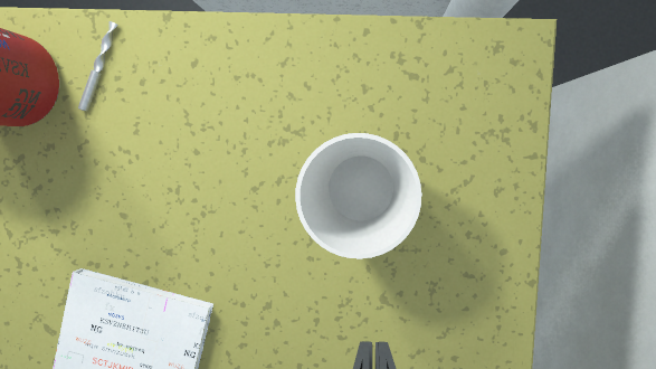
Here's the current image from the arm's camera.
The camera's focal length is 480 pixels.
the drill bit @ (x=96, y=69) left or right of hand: Left.
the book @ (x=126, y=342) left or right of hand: Left.
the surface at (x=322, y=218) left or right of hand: Left.
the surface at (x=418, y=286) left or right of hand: Right.
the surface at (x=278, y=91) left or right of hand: Left.
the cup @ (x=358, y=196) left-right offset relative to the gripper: Left 0.9 cm.
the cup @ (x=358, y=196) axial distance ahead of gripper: 24.3 cm.
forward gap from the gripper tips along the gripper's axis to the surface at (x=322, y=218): 20.1 cm.
